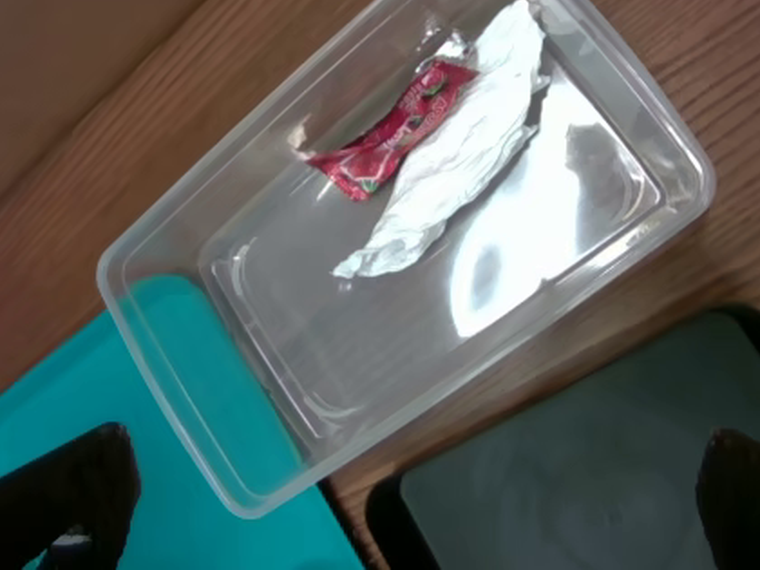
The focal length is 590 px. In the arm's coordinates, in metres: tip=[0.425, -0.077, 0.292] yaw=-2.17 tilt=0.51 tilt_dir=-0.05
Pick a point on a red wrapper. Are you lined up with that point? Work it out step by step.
Red wrapper: pixel (361, 165)
Going straight down, the gripper lands at: (544, 295)
Offset right in the image ≈ -0.117 m
Offset up in the image ≈ 0.084 m
Image right, in the arm's axes = (cos(yaw), sin(yaw)) = (cos(-2.17), sin(-2.17)) = (-0.564, -0.826)
Image up, in the arm's axes = (-sin(yaw), cos(yaw)) = (0.826, -0.564)
Move = offset right × image right + offset up × image up = -0.117 × (-0.564, -0.826) + 0.084 × (0.826, -0.564) = (0.135, 0.049) m
New position = tip + move = (0.425, -0.077) + (0.135, 0.049) = (0.560, -0.028) m
Length of the move = √(0.135² + 0.049²) = 0.144 m
Lined up (within 0.02 m)? 0.144 ≥ 0.02, so no
